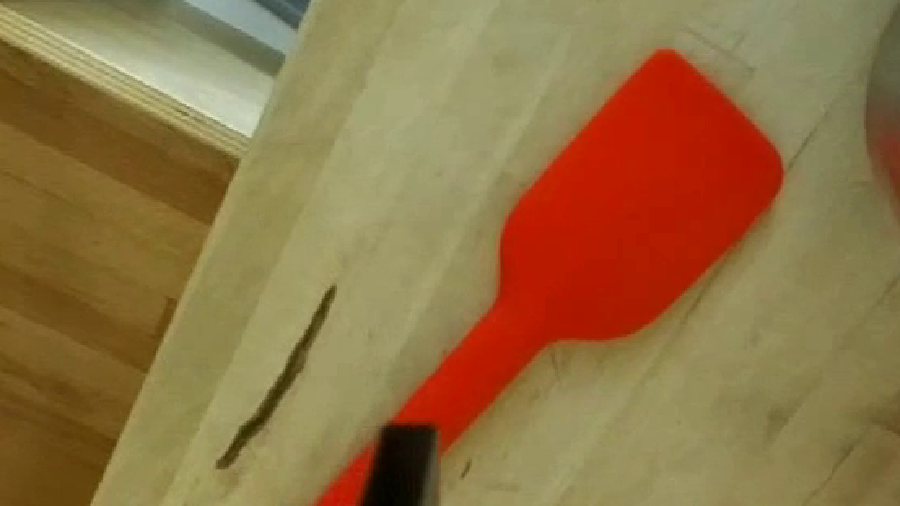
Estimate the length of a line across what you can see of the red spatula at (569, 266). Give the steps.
True size ≈ 5.2 cm
Endpoints: (511, 214), (638, 328)
Apparent size = √((638 − 511)² + (328 − 214)²) = 171 px
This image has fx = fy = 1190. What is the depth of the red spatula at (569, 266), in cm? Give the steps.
Distance = focal length × true size ÷ apparent size = 1190 × 5.2 ÷ 171 = 36.2 cm
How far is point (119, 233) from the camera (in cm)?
137.3
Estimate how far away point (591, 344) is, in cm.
36.6
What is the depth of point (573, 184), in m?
0.336
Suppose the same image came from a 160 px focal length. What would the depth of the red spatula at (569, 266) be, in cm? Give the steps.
Distance = focal length × true size ÷ apparent size = 160 × 5.2 ÷ 171 = 4.9 cm
